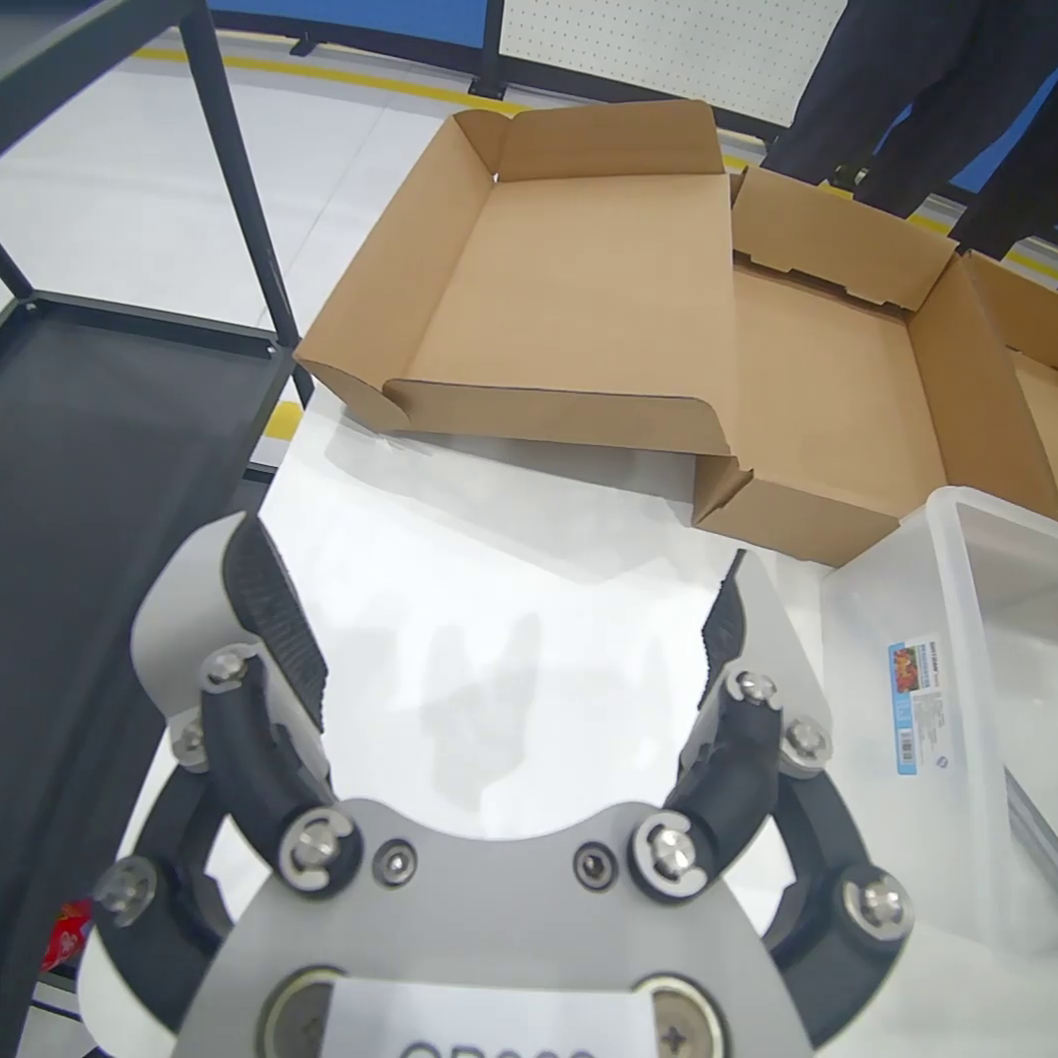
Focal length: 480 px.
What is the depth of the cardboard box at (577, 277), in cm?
31.3
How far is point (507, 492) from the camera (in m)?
0.306
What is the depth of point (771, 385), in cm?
36.9
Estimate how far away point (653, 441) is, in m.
0.246
